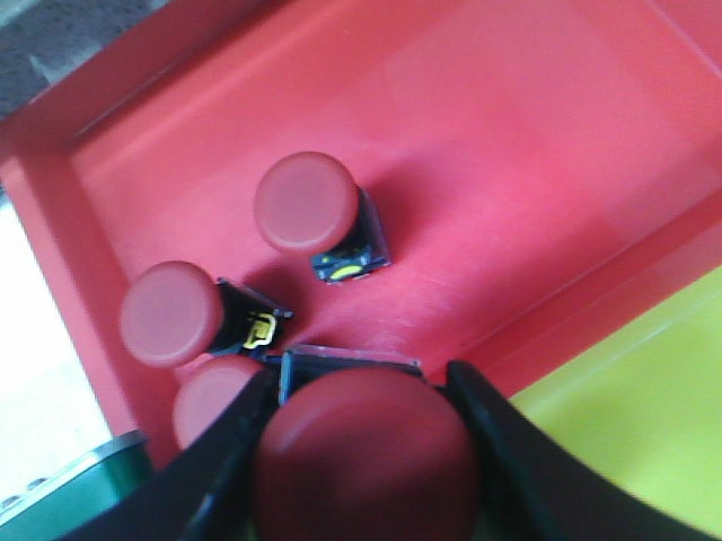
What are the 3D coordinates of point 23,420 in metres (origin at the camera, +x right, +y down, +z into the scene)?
(-0.176, 0.086, 0.294)

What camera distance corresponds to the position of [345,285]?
0.265m

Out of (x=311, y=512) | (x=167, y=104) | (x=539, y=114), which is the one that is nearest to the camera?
(x=311, y=512)

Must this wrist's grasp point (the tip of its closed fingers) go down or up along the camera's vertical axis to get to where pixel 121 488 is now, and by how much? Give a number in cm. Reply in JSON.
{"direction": "down", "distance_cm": 5.2}

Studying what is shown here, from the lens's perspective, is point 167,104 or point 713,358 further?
point 167,104

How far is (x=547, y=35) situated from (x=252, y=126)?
0.152m

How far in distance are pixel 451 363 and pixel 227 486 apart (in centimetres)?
5.7

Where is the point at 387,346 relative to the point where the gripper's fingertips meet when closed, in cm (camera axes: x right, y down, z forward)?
(1.1, 0.9, 13.9)

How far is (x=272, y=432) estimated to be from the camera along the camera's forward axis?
0.084 m

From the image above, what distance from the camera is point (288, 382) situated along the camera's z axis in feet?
0.335

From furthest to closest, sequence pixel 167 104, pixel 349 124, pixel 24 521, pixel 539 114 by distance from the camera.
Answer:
pixel 167 104 > pixel 349 124 > pixel 539 114 > pixel 24 521

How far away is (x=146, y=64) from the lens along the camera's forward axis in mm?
288

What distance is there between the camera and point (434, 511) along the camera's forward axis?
79 mm

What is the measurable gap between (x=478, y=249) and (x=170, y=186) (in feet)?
0.538

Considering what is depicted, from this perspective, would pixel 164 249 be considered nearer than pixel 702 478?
No

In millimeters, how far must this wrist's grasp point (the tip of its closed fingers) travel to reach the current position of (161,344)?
109

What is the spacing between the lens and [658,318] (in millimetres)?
232

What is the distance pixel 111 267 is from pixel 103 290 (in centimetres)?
1.7

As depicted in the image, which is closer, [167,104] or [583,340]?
[583,340]

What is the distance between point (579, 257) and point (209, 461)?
0.671 feet

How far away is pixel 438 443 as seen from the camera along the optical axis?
0.082m

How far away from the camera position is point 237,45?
30.1 centimetres

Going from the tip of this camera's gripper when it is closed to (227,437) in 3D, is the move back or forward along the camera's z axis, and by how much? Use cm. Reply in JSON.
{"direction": "back", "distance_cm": 3.1}

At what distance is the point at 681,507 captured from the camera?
220 mm

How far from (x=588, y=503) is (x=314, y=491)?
36 millimetres

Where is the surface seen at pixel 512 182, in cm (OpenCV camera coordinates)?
(7.1, -3.5, 25.6)

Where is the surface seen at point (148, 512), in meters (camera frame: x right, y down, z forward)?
(-0.025, 0.031, 0.067)
